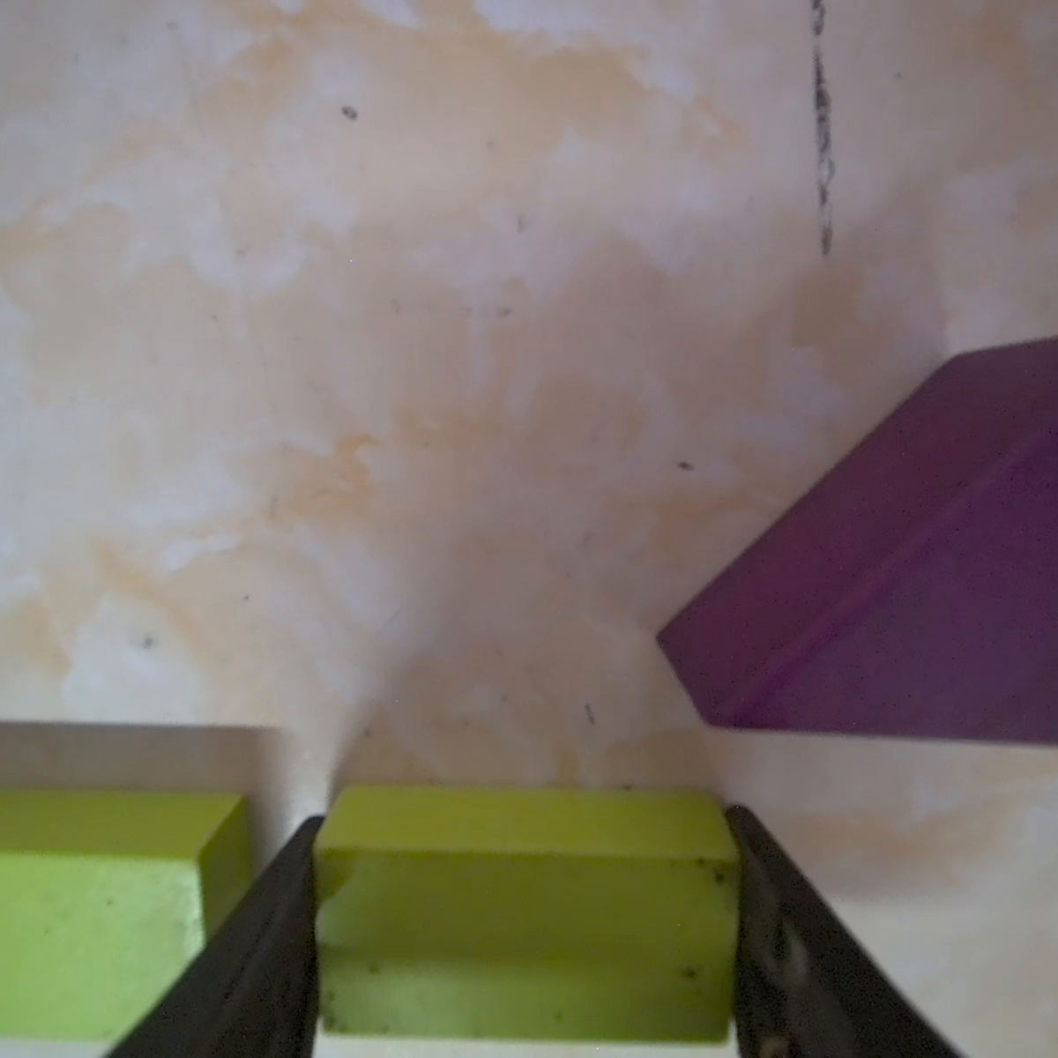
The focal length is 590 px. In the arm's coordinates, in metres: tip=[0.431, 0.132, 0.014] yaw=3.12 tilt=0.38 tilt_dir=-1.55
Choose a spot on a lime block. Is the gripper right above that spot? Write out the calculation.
Lime block: pixel (525, 926)
Where the gripper would land: (507, 859)
Error right in the image ≈ 0.003 m
Error up in the image ≈ 0.000 m
Image right, in the arm's axes = (cos(yaw), sin(yaw)) = (cos(3.12), sin(3.12)) = (-1.000, 0.022)
Image up, in the arm's axes = (-sin(yaw), cos(yaw)) = (-0.022, -1.000)
Move = error right × image right + error up × image up = 0.003 × (-1.000, 0.022) + 0.000 × (-0.022, -1.000) = (-0.003, 0.000) m
Target = tip + move = (0.431, 0.132) + (-0.003, 0.000) = (0.428, 0.132) m
Distance to move = √((-0.003)² + 0.000²) = 0.003 m
Lined up (within 0.02 m)? 0.003 < 0.02, so yes
